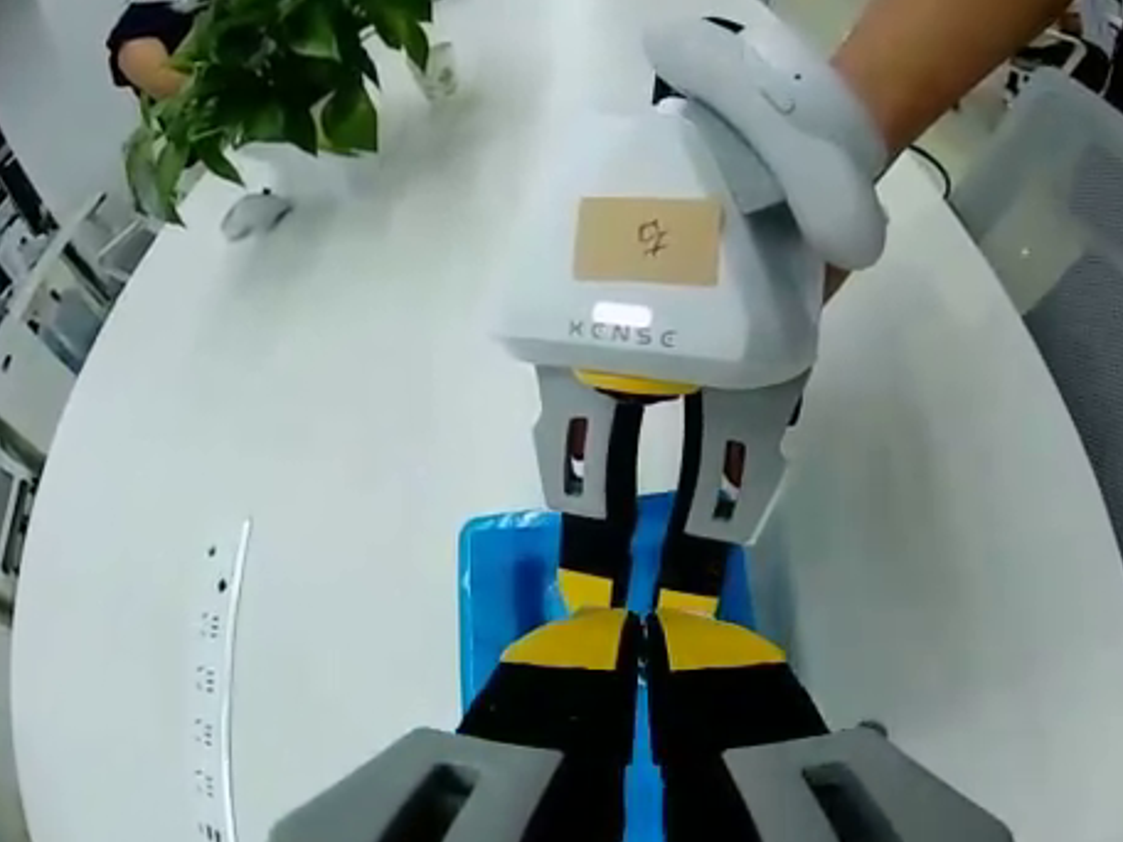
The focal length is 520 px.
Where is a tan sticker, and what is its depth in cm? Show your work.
Position in the image: (636, 240)
Opposite edges: (577, 238), (718, 243)
Span in the image = √((718 - 577)² + (243 - 238)²) = 141 px
True span ≈ 2.5 cm
Depth = focal length · true span / span in the image = 520 · 2.5 / 141 = 9.2 cm
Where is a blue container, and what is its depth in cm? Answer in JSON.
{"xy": [511, 597], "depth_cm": 23.7}
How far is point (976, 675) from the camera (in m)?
0.19
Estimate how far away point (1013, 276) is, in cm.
36.5
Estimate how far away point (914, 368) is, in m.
0.29
